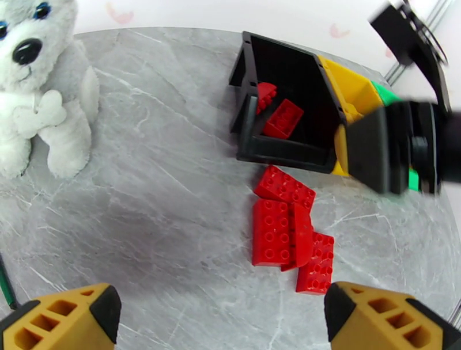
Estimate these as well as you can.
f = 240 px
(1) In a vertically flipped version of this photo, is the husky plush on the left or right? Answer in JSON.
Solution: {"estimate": "left"}
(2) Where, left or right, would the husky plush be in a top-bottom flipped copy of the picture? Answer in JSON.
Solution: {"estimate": "left"}
